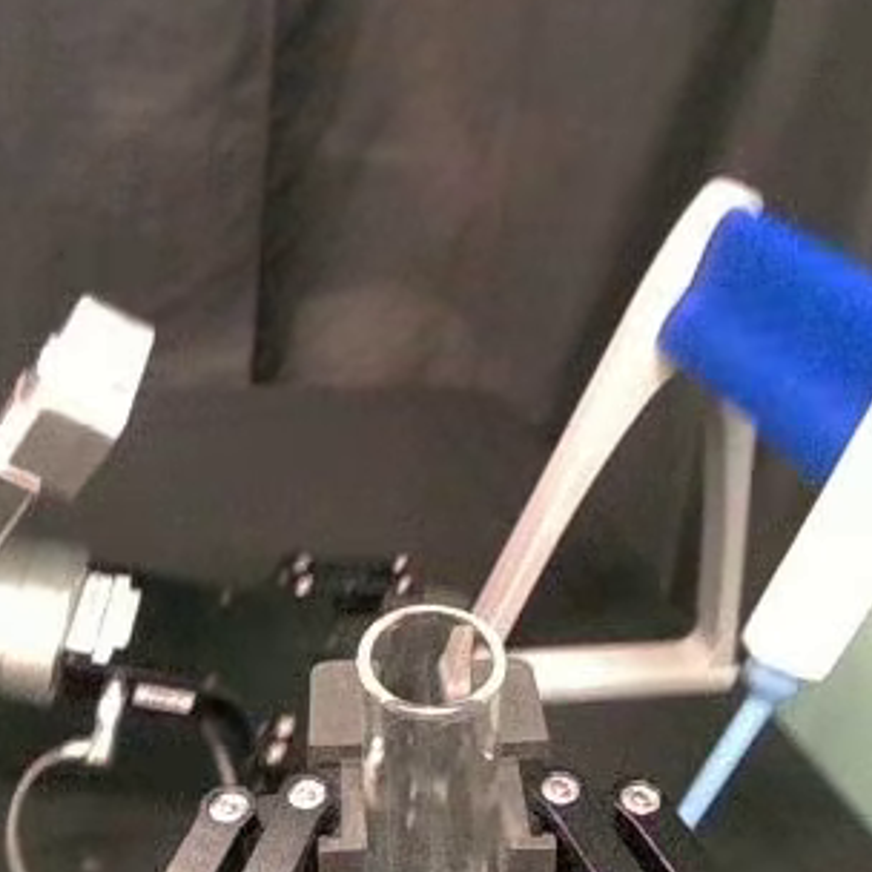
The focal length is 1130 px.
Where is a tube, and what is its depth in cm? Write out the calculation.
Pixel: (431, 661)
Opposite edges: (362, 765), (494, 765)
Apparent size = 494 - 362 = 132 px
True size ~ 1.9 cm
Distance = focal length * true size / apparent size = 1130 * 1.9 / 132 = 16.3 cm
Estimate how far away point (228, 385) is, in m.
0.86
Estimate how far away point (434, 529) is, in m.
0.72
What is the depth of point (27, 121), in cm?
74.1
